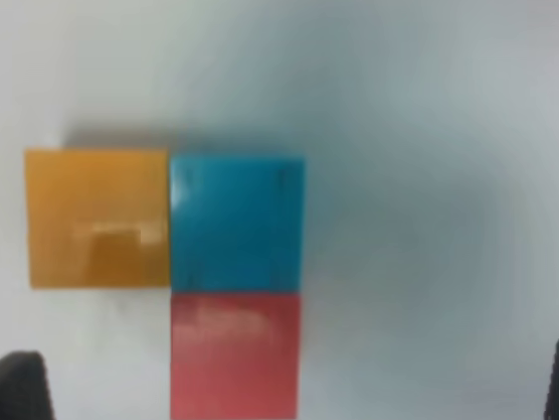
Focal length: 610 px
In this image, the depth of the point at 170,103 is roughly 21.4 cm.
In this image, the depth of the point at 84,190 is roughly 18.5 cm.
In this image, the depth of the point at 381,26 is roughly 21.6 cm.
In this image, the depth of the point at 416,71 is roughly 21.9 cm.
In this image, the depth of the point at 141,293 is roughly 22.2 cm.
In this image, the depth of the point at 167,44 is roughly 21.1 cm.
